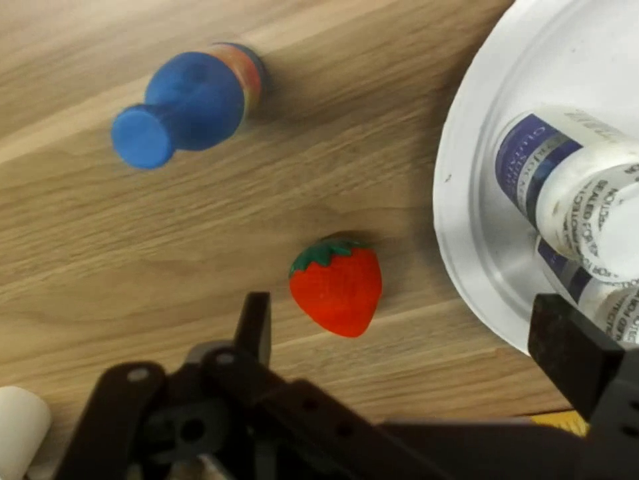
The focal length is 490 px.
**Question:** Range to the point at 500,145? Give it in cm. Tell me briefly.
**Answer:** Roughly 22.0 cm from the viewpoint.

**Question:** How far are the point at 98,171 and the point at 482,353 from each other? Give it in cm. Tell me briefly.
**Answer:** Best guess: 23.5 cm.

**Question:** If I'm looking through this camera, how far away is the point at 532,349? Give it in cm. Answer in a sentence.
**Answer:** The camera is 16.1 cm from the point at 532,349.

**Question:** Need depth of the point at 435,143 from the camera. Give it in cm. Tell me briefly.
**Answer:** Maybe 23.4 cm.

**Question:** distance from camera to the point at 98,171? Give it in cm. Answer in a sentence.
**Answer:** It's about 25.4 cm away.

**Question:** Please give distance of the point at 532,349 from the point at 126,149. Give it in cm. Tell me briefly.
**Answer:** Approximately 13.9 cm.

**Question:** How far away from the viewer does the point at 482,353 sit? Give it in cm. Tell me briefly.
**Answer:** 28.5 cm or so.

